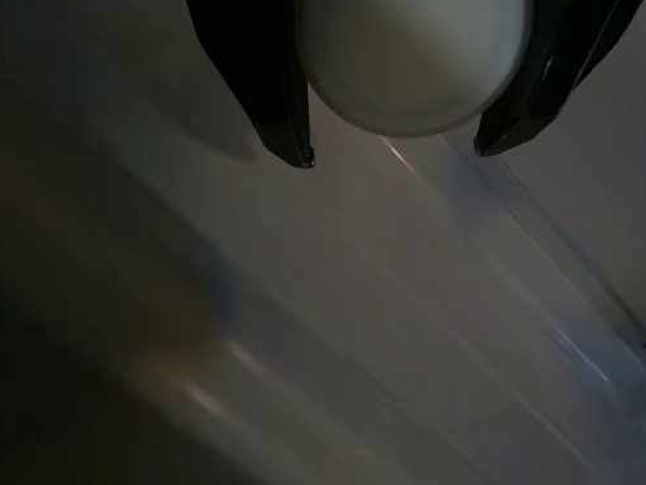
**Question:** I want to know how far the surface at (396, 41) is from the camera. I need it in cm.
**Answer:** 6.9

**Question:** What's the z-distance of the surface at (587, 57) from the camera? I need it in cm.
**Answer:** 7.0

**Question:** How far away from the viewer does the white egg seen at (416, 17) sit? I need it in cm.
**Answer:** 6.7

**Question:** Work out how far the surface at (517, 129) is from the camera's viewpoint. I need it in cm.
**Answer:** 8.3

**Question:** For this image, determine the depth of the surface at (382, 21). I need it in cm.
**Answer:** 6.8

**Question:** How far does the surface at (399, 66) lie from the point of view of this shot? I need it in cm.
**Answer:** 7.1

**Question:** Where along the depth axis is the surface at (535, 36), counting from the camera? I need it in cm.
**Answer:** 7.1

**Question:** Distance of the surface at (472, 16) from camera < 2.8 cm?
**Answer:** no

